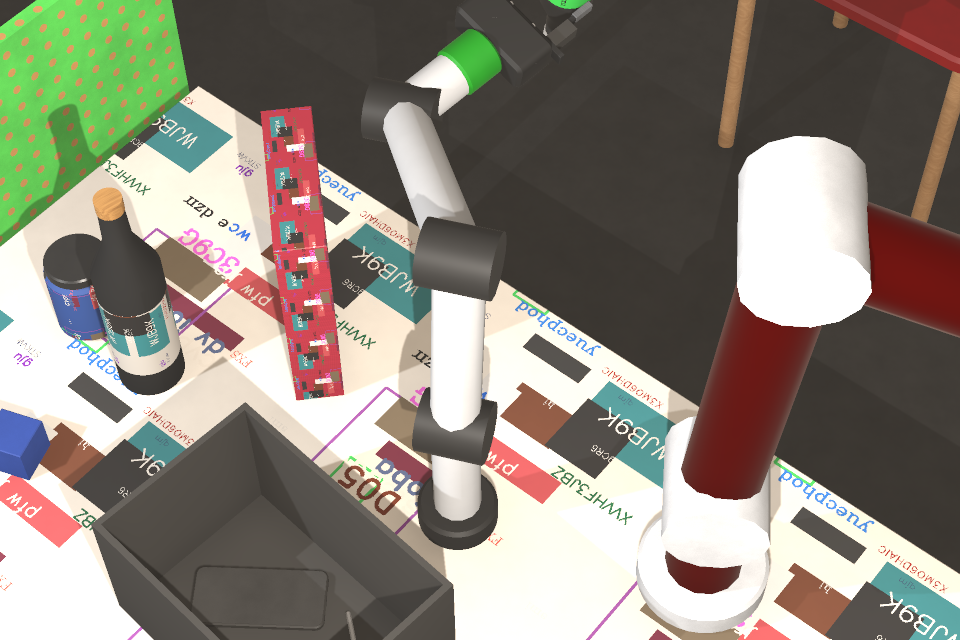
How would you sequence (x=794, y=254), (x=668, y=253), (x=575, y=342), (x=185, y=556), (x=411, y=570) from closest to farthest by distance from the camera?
(x=794, y=254)
(x=411, y=570)
(x=185, y=556)
(x=575, y=342)
(x=668, y=253)

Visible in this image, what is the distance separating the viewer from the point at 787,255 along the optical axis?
1.42 m

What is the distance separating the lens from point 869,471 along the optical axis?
287.2 centimetres

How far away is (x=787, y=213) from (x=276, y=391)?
0.83 meters

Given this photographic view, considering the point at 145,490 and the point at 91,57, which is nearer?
the point at 145,490

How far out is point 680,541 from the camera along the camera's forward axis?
1.78 meters

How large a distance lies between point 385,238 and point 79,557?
0.54 meters

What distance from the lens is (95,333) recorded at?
2.12 m

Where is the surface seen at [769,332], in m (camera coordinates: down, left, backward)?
(0.010, -0.240, -1.528)

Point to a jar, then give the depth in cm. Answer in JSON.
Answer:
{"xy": [74, 286], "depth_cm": 205.2}

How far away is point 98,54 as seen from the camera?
7.340 ft

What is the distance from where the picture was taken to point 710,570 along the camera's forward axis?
1.86m

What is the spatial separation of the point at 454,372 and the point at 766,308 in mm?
383

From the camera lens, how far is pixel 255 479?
1.98 metres

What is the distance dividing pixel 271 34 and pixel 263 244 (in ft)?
4.29

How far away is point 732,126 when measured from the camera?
10.584 ft

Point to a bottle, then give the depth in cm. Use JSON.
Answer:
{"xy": [134, 302], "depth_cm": 195.3}

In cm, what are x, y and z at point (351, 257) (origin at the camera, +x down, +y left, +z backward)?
(-7.5, 15.4, -220.7)

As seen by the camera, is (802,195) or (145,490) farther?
(145,490)
